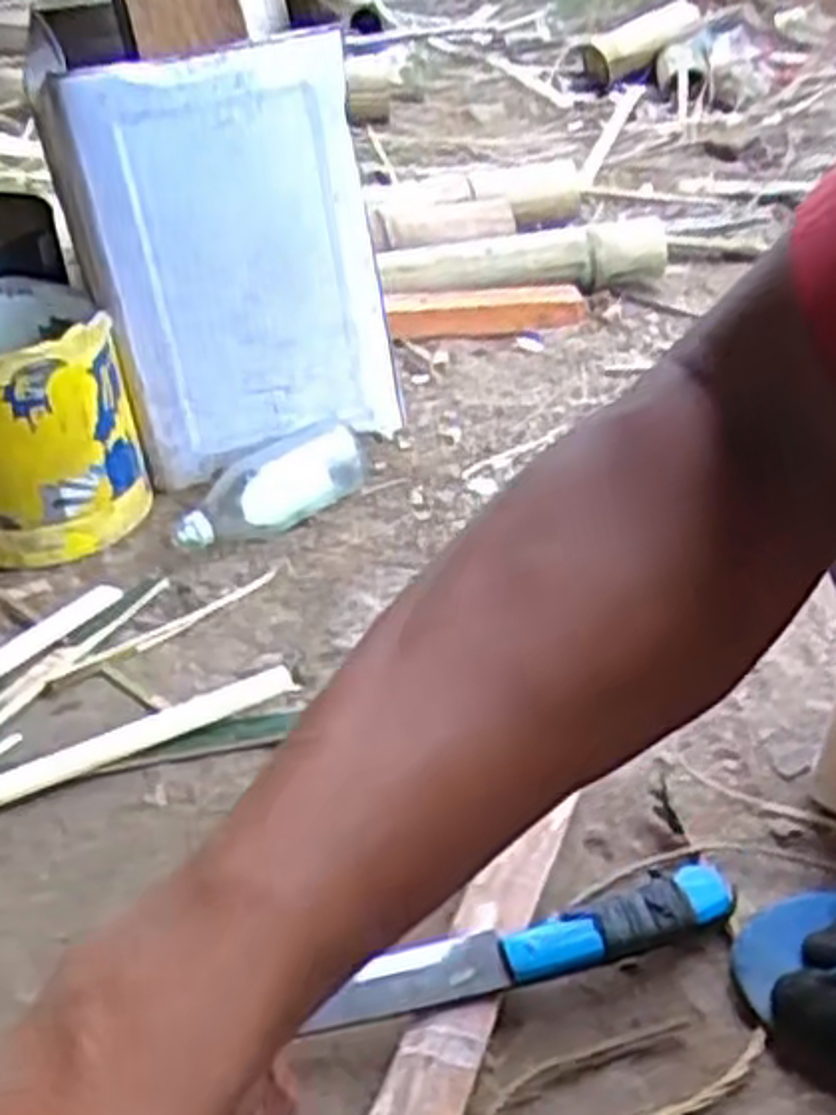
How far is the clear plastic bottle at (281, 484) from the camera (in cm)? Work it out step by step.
Edges: (174, 538), (361, 445)
True span ≈ 17.3 cm
Apparent span = √((361 − 174)² + (538 − 445)²) = 209 px
Focal length ≈ 1250 px
Distance from the camera = focal length × true span ÷ apparent span = 1250 × 17.3 ÷ 209 = 103.5 cm
